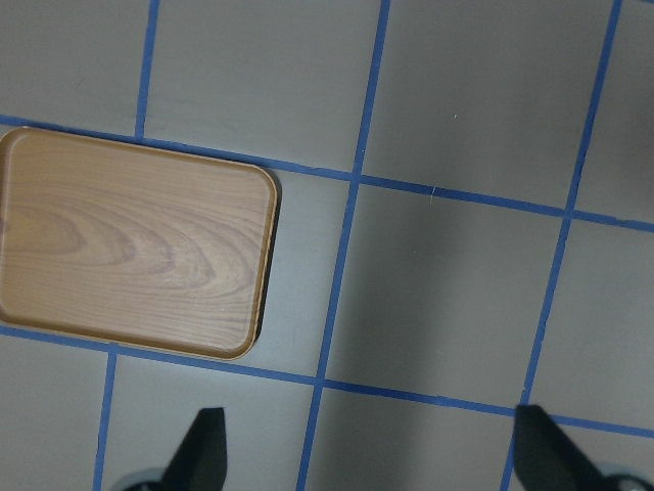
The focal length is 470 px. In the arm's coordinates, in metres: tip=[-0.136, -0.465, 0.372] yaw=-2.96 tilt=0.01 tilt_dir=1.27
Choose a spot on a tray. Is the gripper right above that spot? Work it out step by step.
Tray: at (133, 246)
Spot straight below the gripper: (342, 260)
Gap right in the picture ≈ -0.234 m
Gap up in the picture ≈ 0.019 m
Picture right, in the arm's axes = (cos(yaw), sin(yaw)) = (cos(-2.96), sin(-2.96)) = (-0.984, -0.181)
Picture up, in the arm's axes = (-sin(yaw), cos(yaw)) = (0.181, -0.984)
Move = gap right × picture right + gap up × picture up = -0.234 × (-0.984, -0.181) + 0.019 × (0.181, -0.984) = (0.234, 0.024) m
Goal = tip + move = (-0.136, -0.465) + (0.234, 0.024) = (0.098, -0.441) m
Length of the move = √(0.234² + 0.024²) = 0.235 m
Lined up (within 0.02 m)? 0.235 ≥ 0.02, so no
